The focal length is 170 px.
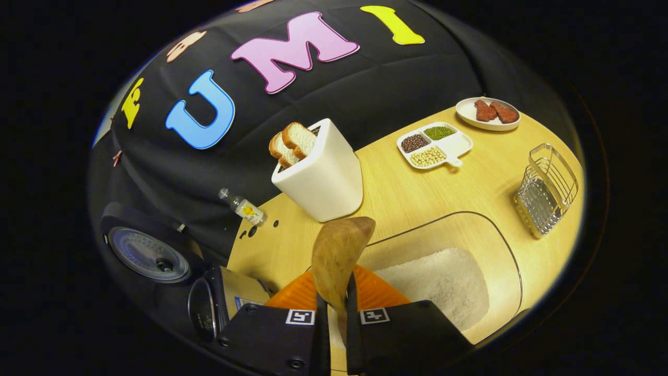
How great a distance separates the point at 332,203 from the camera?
31.8cm

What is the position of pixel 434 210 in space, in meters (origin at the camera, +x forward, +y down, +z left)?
(0.235, 0.034, -0.160)

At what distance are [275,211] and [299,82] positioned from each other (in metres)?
0.495

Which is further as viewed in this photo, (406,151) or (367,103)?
(367,103)

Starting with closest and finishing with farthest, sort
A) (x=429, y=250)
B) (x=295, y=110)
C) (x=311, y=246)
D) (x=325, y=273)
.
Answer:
1. (x=325, y=273)
2. (x=429, y=250)
3. (x=311, y=246)
4. (x=295, y=110)

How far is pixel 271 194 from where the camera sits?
25.99 inches

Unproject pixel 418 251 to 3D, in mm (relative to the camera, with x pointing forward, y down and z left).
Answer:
(208, 98, -120)

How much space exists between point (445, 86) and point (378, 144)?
0.467 metres

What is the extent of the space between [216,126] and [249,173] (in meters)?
0.248

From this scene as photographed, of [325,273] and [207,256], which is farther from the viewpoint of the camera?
[207,256]

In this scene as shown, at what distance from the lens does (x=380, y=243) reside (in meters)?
0.257

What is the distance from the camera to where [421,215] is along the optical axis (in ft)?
0.807

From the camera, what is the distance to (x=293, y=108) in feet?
1.522

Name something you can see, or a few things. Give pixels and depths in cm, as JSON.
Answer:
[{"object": "brown wooden spoon", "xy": [339, 256], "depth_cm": 9.7}, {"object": "light wood table", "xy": [417, 198], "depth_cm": 27.1}, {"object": "white toaster", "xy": [326, 180], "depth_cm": 27.6}]

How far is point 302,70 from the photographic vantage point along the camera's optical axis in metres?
0.382

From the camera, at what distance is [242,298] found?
0.189m

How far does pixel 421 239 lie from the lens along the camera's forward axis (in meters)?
0.218

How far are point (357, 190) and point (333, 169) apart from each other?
0.263 ft
